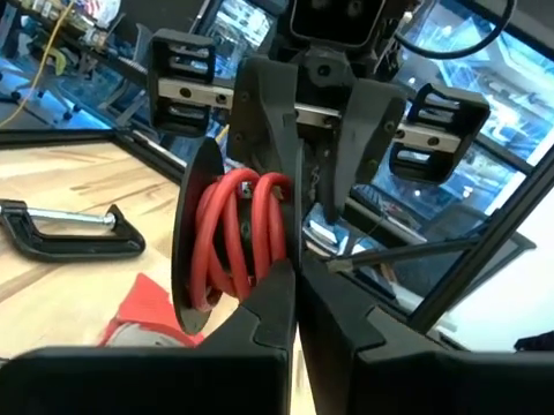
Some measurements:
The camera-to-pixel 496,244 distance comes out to 71.3 cm.
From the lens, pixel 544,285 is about 268.0 cm away.
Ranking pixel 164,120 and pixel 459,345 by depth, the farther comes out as pixel 459,345.
